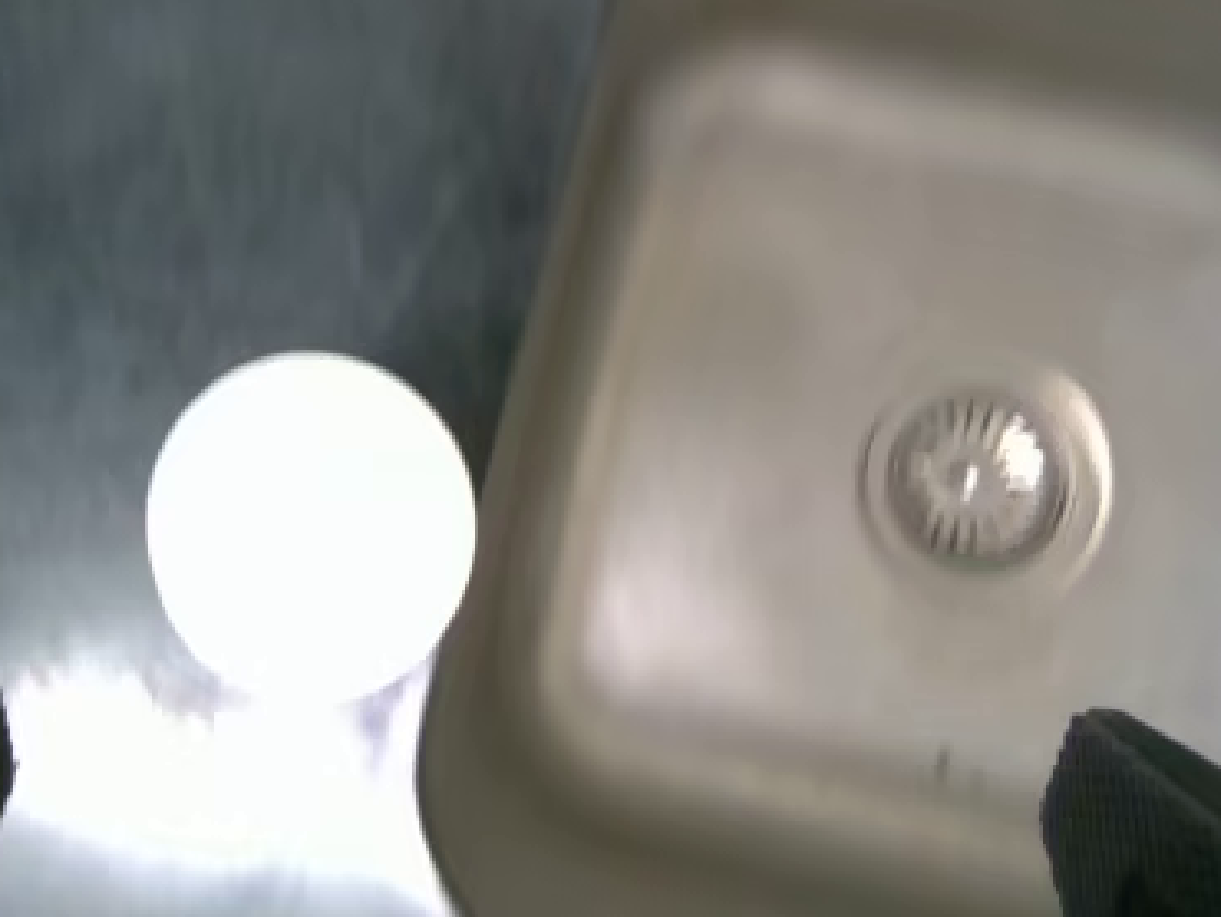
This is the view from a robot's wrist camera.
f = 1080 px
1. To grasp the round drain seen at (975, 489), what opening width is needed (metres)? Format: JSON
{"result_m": 0.053}
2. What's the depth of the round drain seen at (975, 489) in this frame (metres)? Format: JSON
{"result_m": 0.319}
